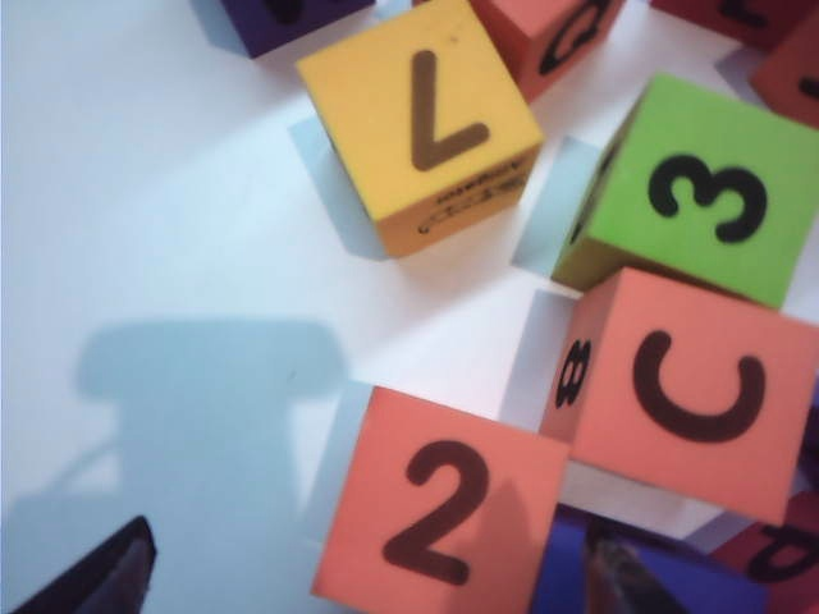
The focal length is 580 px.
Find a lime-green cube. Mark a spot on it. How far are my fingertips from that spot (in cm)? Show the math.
Where the fingertips would meet: at (363, 541), depth: about 9.5 cm
Lime-green cube: at (700, 197), depth: about 14.8 cm
Forward = object depth - fingertip depth = 14.8 - 9.5 = 5.3 cm
Right of the fingertips: about 8.0 cm
Down from the fingertips: about -6.6 cm
Distance = sqrt(forward^2 + right^2 + down^2) = sqrt(5.3^2 + 8.0^2 + (-6.6)^2) = 11.6 cm
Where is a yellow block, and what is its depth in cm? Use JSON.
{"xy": [430, 124], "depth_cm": 15.3}
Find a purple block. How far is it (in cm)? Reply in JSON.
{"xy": [269, 24], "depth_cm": 19.9}
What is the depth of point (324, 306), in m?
0.197
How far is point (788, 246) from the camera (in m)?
0.145
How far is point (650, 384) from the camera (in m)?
0.141
